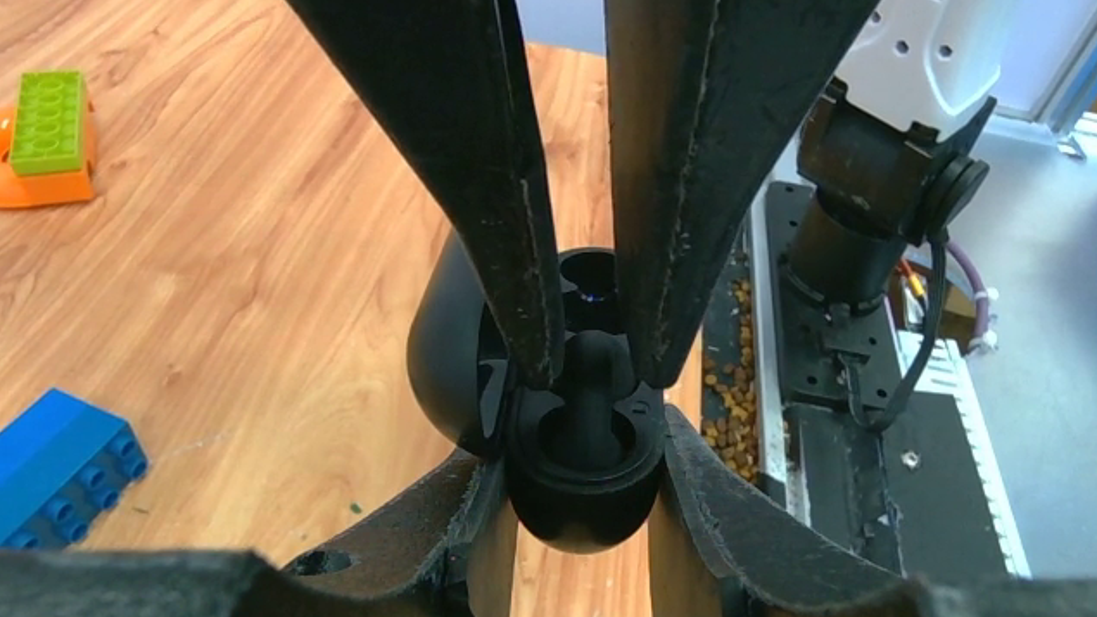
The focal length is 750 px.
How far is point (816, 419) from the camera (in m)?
0.41
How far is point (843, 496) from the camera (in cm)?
37.5
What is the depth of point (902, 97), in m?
0.34
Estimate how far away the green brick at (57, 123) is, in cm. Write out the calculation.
Actual span: about 3.8 cm
Edges: (14, 123), (83, 123)
Span in the image = 83 - 14 = 69 px
Distance = focal length * actual span / span in the image = 750 * 3.8 / 69 = 41.3 cm
